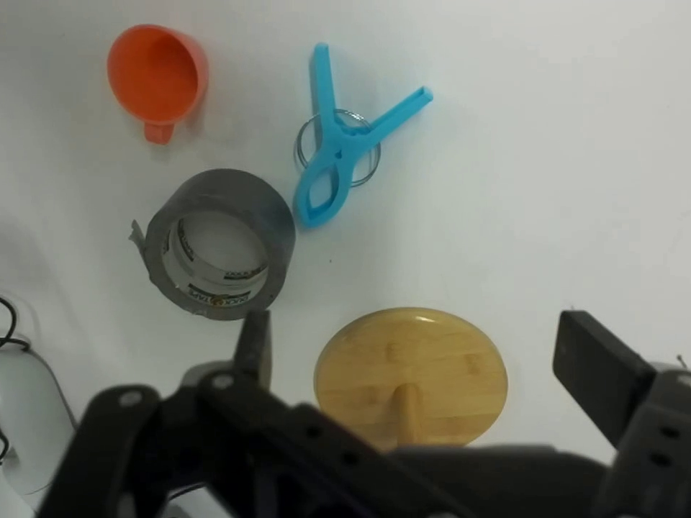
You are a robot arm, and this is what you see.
Pixel (173, 61) is at a depth of 327 mm.
The direct distance between pixel (440, 117) and pixel (354, 37) works out to 76 mm.
Pixel (354, 37) appears at a camera distance of 333 mm.
